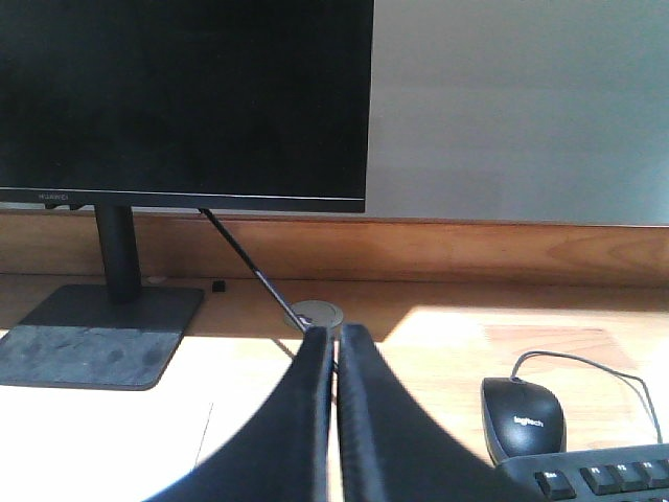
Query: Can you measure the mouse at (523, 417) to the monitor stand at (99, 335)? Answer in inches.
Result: 15.9 in
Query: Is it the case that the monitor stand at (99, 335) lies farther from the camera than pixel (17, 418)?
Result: yes
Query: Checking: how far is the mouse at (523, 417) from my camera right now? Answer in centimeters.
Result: 38.7 cm
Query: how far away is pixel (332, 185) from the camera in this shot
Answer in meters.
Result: 0.452 m
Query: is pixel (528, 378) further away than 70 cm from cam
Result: no
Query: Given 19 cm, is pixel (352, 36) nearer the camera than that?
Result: no
